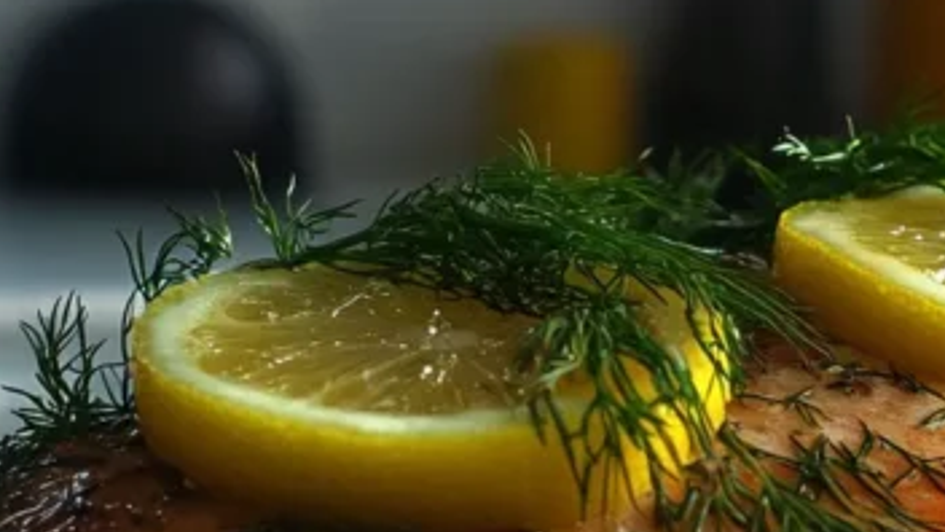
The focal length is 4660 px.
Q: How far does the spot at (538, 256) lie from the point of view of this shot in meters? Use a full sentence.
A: From where the picture was taken, the spot at (538, 256) is about 0.487 metres away.
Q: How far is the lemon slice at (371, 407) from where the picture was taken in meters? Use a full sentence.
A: From the viewpoint of this photo, the lemon slice at (371, 407) is 0.463 metres away.
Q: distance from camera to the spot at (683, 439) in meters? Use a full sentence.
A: From the lens, the spot at (683, 439) is about 0.475 metres away.
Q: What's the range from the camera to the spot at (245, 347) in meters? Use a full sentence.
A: The depth at the spot at (245, 347) is 0.475 metres.
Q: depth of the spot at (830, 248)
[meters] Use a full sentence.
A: Along the camera's viewing axis, the spot at (830, 248) is 0.515 metres out.
